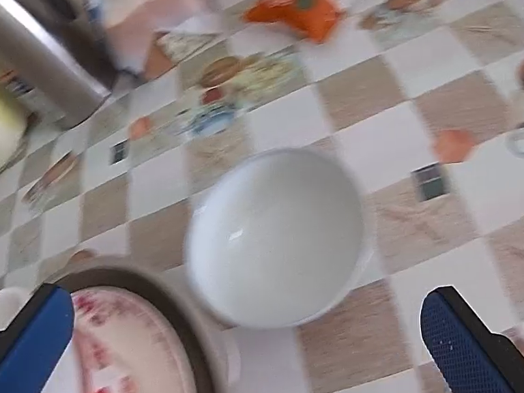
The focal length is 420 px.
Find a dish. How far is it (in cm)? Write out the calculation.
Position in the image: (279, 236)
Edge pixels: (186, 258), (367, 220)
Size in pixels = √((367 − 186)² + (258 − 220)²) = 185 px
Physical size ≈ 11.3 cm
Distance = focal length × physical size / size in pixels = 420 × 11.3 / 185 = 25.7 cm
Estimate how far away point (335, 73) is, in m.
0.358
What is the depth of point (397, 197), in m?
0.274
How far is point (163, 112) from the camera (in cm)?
43.8
